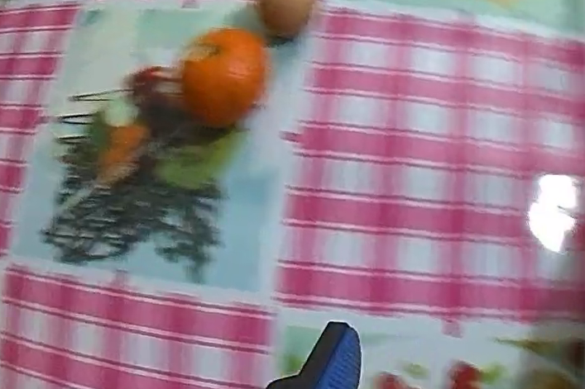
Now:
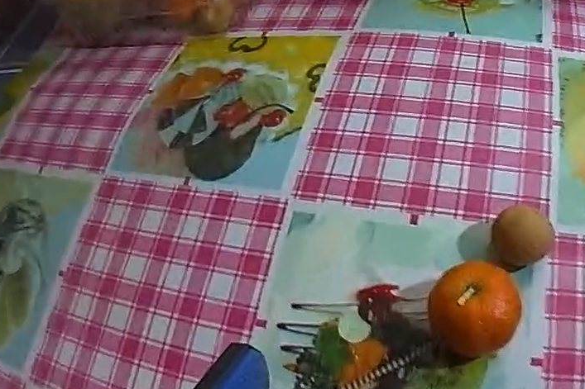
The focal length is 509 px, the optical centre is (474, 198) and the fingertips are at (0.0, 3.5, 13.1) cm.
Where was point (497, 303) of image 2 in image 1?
[236, 62]
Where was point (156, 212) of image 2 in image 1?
out of view
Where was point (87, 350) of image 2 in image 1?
out of view
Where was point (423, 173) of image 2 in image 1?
out of view
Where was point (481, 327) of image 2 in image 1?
[216, 88]
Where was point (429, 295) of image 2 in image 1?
[183, 67]
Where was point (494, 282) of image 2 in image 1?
[239, 43]
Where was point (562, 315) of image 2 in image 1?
[326, 88]
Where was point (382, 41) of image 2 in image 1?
out of view
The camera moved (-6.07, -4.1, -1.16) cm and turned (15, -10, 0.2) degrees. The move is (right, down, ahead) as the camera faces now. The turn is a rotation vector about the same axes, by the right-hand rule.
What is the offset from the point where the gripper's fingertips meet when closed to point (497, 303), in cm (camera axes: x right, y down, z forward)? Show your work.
In image 1: (236, 62)
Lens distortion: too large to triangulate
Depth: about 18.4 cm
Right of the camera = (x - centre x) * depth / focal length = (497 - 474) * 18.4 / 509 = 0.8 cm
Down from the camera = (y - centre y) * depth / focal length = (303 - 198) * 18.4 / 509 = 3.8 cm
Offset = (right, down, depth) - fingertips = (0.8, 3.8, 18.4) - (0.0, 3.5, 13.1) = (0.8, 0.3, 5.3) cm
Would the fingertips close on that exact spot? no
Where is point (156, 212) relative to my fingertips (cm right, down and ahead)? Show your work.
In image 1: out of view, so can't triangulate
Depth: about 22.4 cm
Right of the camera: about -16.3 cm
Down from the camera: about 0.7 cm
Offset = (right, down, depth) - fingertips = (-16.3, 0.7, 22.4) - (0.0, 3.5, 13.1) = (-16.3, -2.8, 9.3) cm
Would the fingertips close on that exact spot? no
